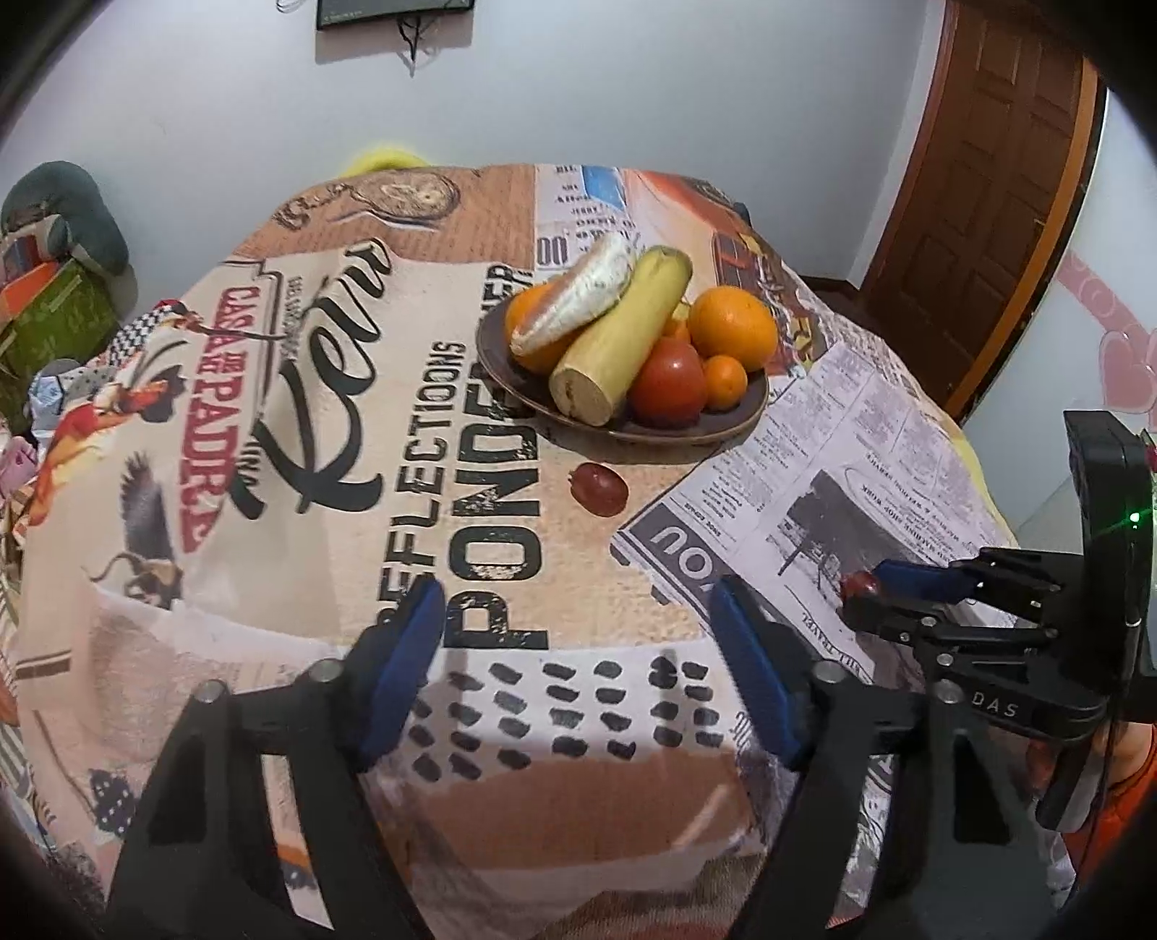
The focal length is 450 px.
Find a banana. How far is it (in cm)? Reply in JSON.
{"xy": [592, 379], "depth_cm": 19.1}
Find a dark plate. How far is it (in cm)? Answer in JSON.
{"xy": [716, 426], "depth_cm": 24.2}
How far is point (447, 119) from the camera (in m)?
0.890
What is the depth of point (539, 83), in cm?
88.2
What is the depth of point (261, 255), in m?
0.315
